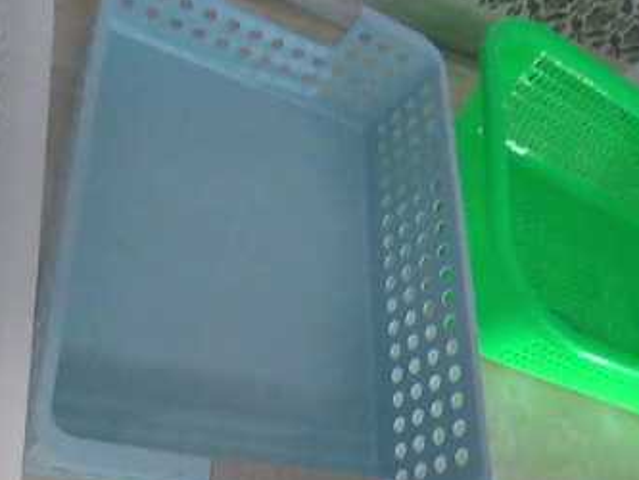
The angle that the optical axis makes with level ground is 48 degrees.
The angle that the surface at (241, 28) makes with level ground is 84 degrees.
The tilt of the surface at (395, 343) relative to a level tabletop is 87 degrees.
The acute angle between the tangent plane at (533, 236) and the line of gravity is 89 degrees.
